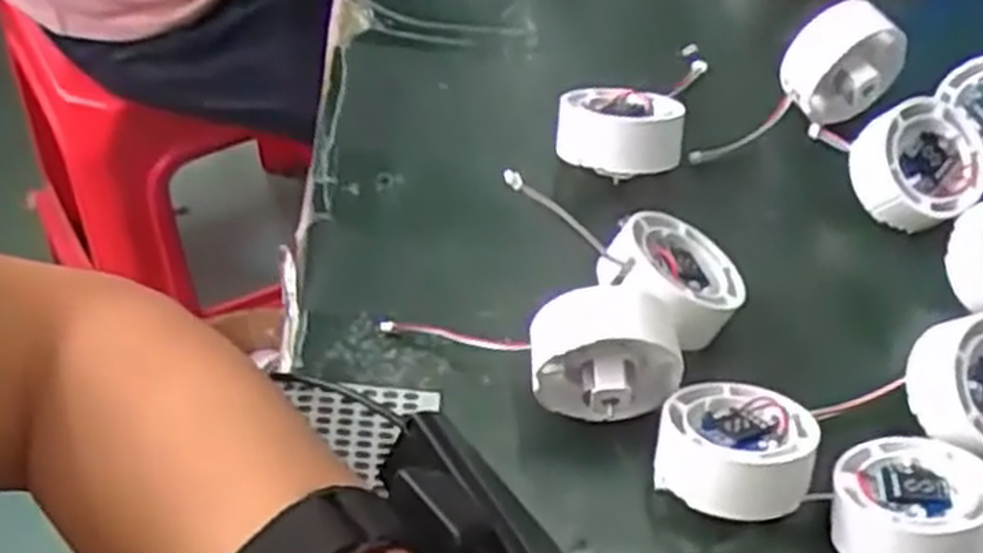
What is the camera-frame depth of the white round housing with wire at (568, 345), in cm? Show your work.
Edges: (381, 324), (683, 373)
Physical span parallel to the image plane ≈ 11.3 cm
Span in pixels = sqrt((683 - 381)^2 + (373 - 324)^2) = 306 px
Focal length ≈ 1000 px
Depth = focal length * physical span / span in pixels = 1000 * 11.3 / 306 = 36.9 cm
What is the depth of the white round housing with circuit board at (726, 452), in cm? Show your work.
Edges: (654, 453), (816, 453)
Physical span parallel to the image plane ≈ 5.8 cm
Span in pixels = 816 - 654 = 162 px
Depth = focal length * physical span / span in pixels = 1000 * 5.8 / 162 = 35.8 cm
